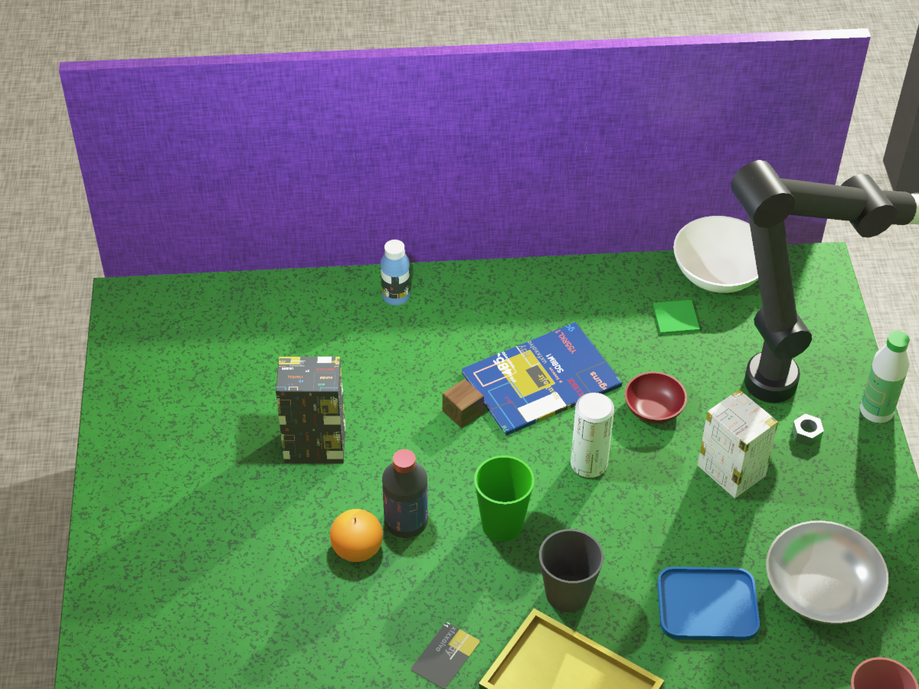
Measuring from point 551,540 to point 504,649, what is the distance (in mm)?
155

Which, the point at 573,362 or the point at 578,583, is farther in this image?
the point at 573,362

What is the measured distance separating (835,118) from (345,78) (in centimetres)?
78.2

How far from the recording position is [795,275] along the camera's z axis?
8.755 feet

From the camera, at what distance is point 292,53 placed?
253.0 cm

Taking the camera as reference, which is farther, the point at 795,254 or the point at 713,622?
the point at 795,254

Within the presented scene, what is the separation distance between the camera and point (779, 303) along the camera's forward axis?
234.0 cm

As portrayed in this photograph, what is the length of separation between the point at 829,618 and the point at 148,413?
1010mm

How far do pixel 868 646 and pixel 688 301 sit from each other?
638 mm

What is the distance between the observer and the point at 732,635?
222.5 centimetres

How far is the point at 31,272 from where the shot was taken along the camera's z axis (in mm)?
3533

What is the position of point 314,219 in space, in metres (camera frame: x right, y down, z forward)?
(-0.238, -0.205, 2.770)

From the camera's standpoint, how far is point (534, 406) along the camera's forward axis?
8.129 ft

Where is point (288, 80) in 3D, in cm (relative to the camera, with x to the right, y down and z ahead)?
(-25.8, -39.8, 254.6)

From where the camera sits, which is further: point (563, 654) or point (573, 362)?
point (573, 362)

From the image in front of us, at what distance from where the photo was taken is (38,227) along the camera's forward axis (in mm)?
3619

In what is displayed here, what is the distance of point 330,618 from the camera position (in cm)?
225.0
